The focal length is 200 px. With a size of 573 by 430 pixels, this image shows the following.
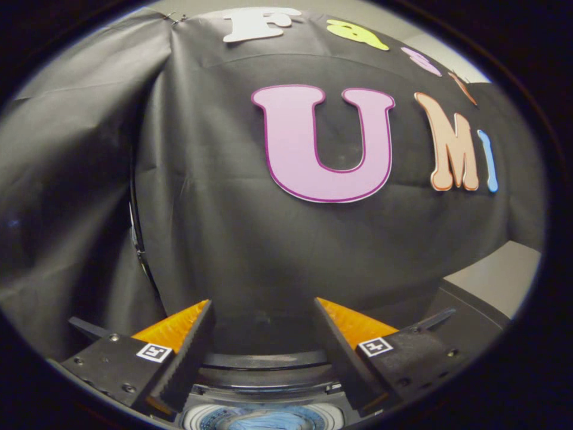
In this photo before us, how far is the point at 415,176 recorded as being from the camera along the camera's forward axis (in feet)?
1.259

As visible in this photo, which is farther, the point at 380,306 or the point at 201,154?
the point at 380,306

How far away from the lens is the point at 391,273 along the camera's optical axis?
43.3 centimetres

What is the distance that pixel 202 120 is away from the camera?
332 millimetres

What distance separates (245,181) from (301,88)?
0.266m

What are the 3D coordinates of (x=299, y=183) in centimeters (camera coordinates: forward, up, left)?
(38.6, 7.2, -2.8)

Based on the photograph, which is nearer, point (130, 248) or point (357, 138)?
point (130, 248)

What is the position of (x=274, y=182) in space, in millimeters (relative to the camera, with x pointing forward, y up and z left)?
(386, 75, 22)

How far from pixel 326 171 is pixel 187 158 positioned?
281 mm

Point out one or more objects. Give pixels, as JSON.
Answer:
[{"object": "washing machine", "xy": [265, 374]}]

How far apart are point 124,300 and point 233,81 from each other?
57.0 centimetres

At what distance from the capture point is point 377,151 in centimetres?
36.9

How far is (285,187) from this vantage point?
1.267 feet

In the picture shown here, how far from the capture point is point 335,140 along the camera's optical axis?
36.9 cm

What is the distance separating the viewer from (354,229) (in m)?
0.408

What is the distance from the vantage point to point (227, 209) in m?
0.377

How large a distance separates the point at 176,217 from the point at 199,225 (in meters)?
0.054

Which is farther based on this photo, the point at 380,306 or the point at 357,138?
the point at 380,306
